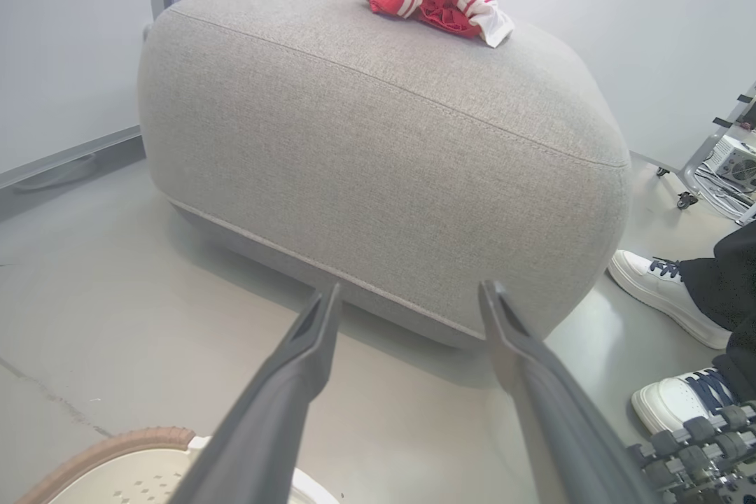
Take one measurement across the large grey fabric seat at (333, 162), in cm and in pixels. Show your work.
True size ≈ 50.4 cm
Opposite edges: (143, 138), (626, 201)
Size in the image = √((626 − 143)² + (201 − 138)²) = 487 px
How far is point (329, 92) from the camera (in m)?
0.291
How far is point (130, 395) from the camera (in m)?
0.341
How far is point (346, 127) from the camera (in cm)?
29.5
